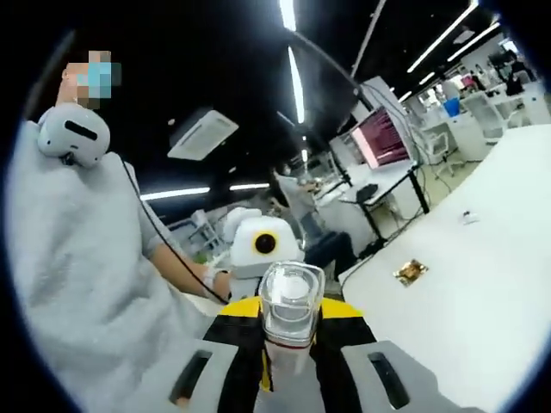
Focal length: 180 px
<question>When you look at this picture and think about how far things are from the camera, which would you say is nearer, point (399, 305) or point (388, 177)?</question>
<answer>point (399, 305)</answer>
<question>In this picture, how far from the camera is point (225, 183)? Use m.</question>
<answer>4.80 meters</answer>
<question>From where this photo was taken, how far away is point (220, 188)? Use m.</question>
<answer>4.82 meters</answer>
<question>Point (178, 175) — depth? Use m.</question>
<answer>3.32 meters</answer>
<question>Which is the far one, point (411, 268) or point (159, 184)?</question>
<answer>point (159, 184)</answer>
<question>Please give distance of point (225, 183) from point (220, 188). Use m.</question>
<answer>0.20 meters</answer>
